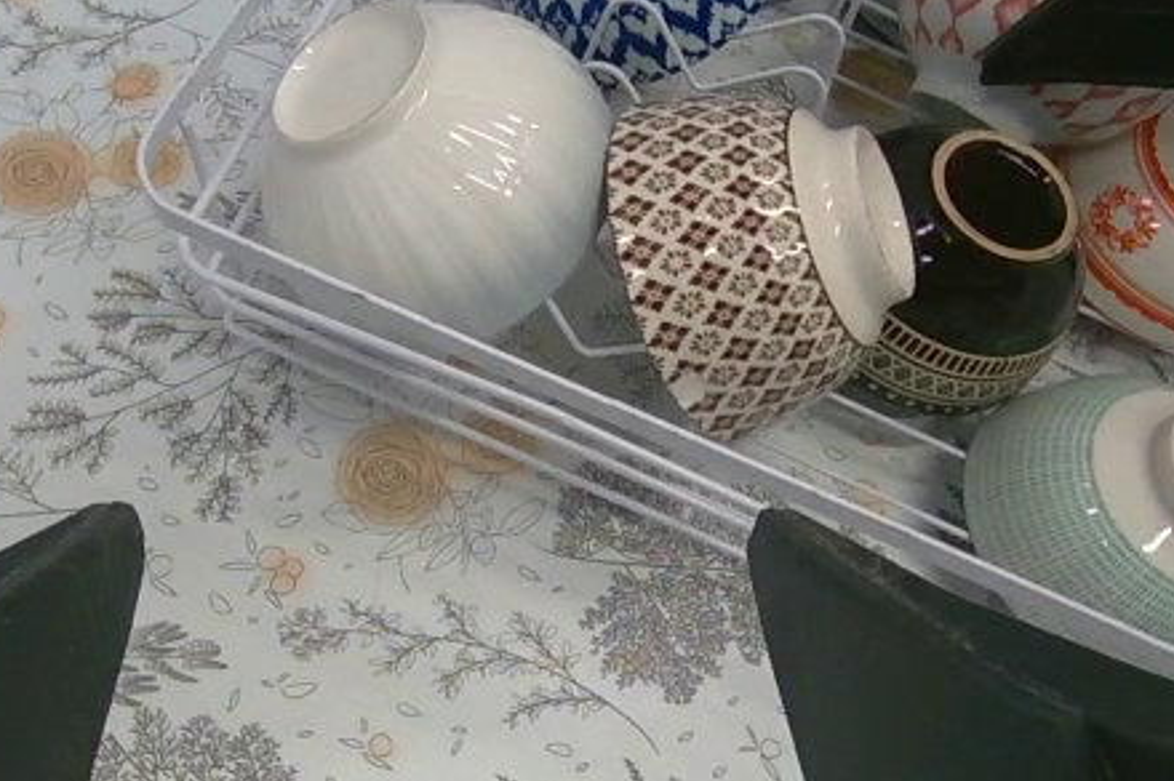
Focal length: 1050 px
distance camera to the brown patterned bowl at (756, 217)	29.1 cm
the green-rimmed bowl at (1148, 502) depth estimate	32.6 cm
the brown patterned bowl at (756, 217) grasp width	8.4 cm
